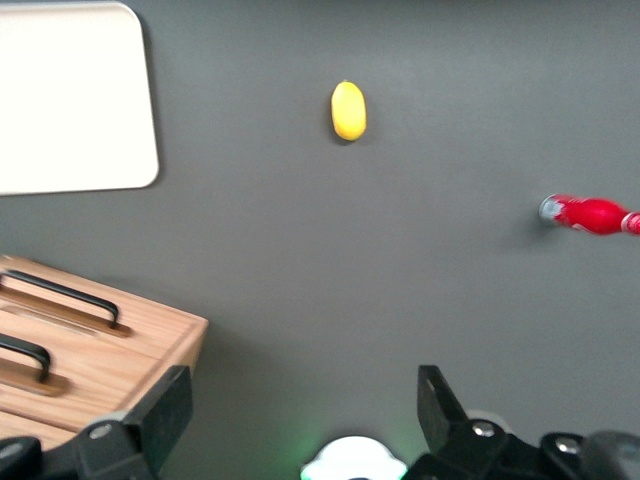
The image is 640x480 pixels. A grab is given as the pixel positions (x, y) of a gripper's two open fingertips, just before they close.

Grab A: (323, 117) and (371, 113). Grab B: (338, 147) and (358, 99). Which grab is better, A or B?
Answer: A

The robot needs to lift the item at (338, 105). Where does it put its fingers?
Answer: [[325, 114], [369, 111]]

